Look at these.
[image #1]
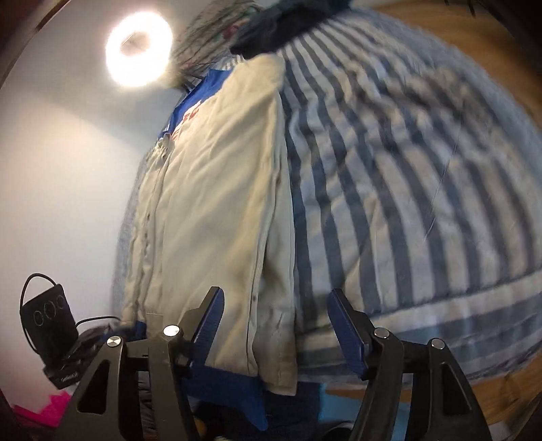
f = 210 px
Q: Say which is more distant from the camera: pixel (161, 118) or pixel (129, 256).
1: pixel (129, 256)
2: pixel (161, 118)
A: 2
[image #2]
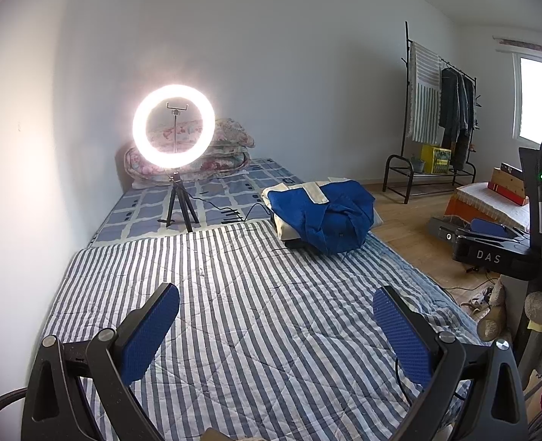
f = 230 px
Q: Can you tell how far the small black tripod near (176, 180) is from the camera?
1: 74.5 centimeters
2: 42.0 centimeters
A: 1
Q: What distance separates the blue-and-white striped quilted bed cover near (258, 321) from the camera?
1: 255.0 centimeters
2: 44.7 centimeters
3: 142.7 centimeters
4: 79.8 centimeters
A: 2
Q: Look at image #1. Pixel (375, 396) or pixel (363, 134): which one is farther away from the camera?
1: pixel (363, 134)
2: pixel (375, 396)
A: 1
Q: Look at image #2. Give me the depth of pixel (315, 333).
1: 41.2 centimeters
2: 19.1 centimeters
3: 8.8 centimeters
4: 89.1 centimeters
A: 1
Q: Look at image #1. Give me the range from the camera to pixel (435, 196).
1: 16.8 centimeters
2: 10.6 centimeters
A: 2
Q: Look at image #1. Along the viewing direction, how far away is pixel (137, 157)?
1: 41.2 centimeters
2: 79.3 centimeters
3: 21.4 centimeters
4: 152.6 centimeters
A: 2
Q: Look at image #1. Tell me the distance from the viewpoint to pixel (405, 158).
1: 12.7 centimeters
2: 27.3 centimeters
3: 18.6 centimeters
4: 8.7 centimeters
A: 1
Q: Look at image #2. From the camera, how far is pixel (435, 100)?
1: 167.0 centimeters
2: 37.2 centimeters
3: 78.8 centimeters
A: 1
